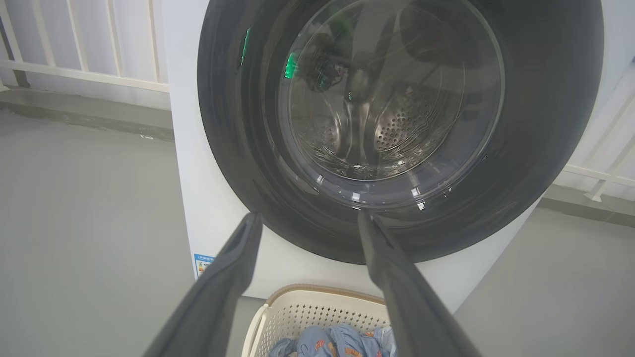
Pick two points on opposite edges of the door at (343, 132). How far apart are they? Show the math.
Real span ~ 48.6 cm
Edges: (205, 132), (583, 132)
Span in the image = 583 - 205 = 378 px
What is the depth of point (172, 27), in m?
0.292
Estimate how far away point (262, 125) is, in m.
0.343
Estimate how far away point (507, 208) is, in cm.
34.9
